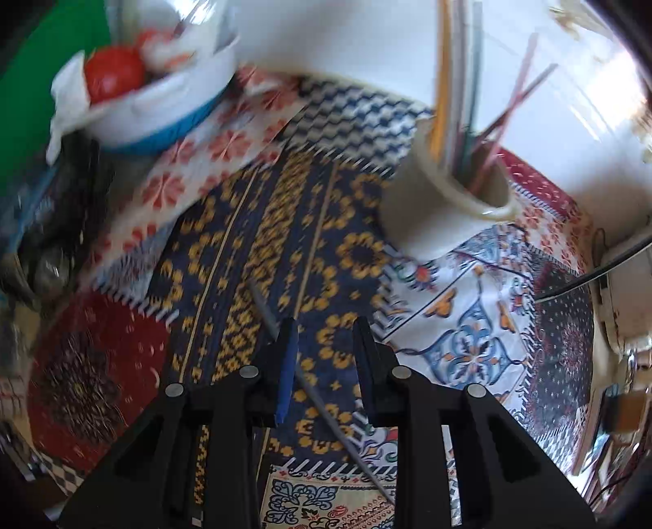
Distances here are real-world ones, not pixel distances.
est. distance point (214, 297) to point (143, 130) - 15 centimetres
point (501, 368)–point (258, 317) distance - 24 centimetres
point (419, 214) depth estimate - 16 centimetres
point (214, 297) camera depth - 17 centimetres
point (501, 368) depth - 19 centimetres
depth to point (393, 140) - 27 centimetres
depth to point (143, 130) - 14 centimetres
